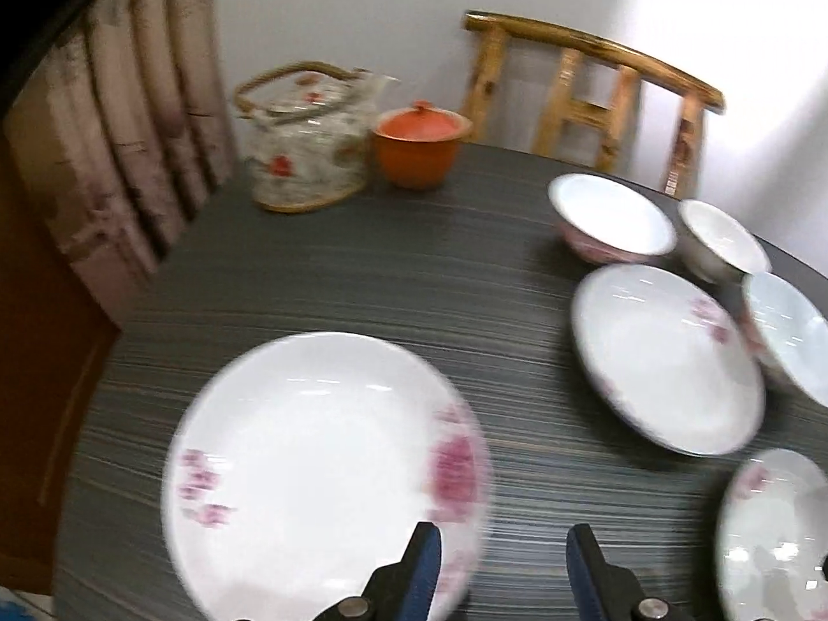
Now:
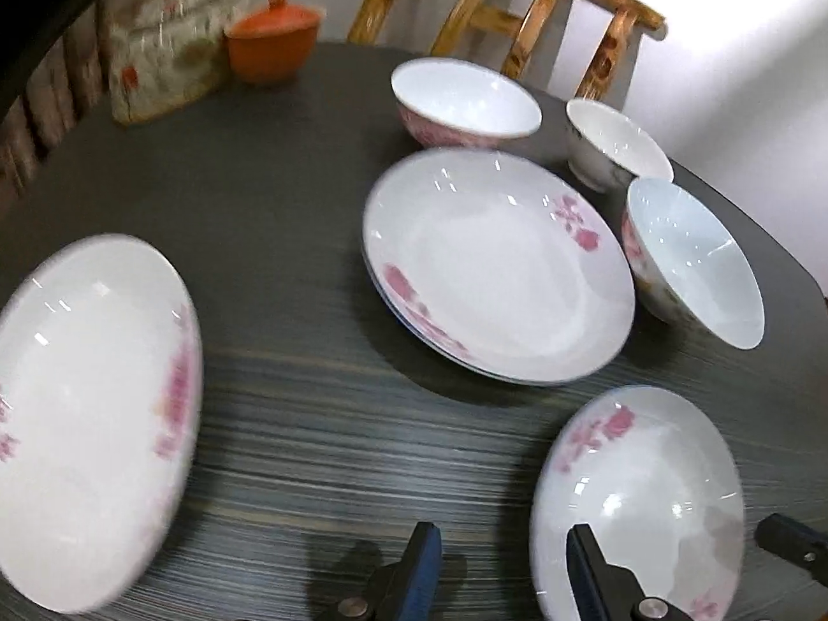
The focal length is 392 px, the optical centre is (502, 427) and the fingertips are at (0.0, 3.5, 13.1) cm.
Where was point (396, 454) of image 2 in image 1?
[603, 515]
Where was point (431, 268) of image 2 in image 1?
[620, 367]
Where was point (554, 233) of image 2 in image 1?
[697, 331]
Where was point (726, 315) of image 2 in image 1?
[821, 382]
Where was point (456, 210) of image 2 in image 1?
[628, 319]
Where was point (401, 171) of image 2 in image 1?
[589, 288]
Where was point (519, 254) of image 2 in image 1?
[675, 351]
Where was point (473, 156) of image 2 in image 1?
[630, 271]
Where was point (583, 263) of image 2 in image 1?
[720, 354]
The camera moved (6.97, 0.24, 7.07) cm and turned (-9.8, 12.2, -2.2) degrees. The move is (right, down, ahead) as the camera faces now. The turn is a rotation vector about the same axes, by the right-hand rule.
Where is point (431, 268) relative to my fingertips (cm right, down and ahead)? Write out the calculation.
Same point in image 1: (620, 367)
Lens distortion: too large to triangulate
Estimated depth ≈ 20.6 cm
Right of the camera ≈ -4.0 cm
Down from the camera ≈ -9.0 cm
From the fingertips = (right, down, depth) − fingertips = (-4.0, -9.0, 20.6) − (0.0, 3.5, 13.1) = (-4.0, -12.5, 7.5) cm
Would closing now pinch that exact spot? no
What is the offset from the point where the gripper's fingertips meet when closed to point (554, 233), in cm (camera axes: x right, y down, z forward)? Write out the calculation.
Same point in image 1: (697, 331)
Lens distortion: too large to triangulate
Estimated depth ≈ 24.8 cm
Right of the camera ≈ 3.7 cm
Down from the camera ≈ -13.6 cm
From the fingertips = (right, down, depth) − fingertips = (3.7, -13.6, 24.8) − (0.0, 3.5, 13.1) = (3.7, -17.1, 11.7) cm
Would closing now pinch that exact spot? no
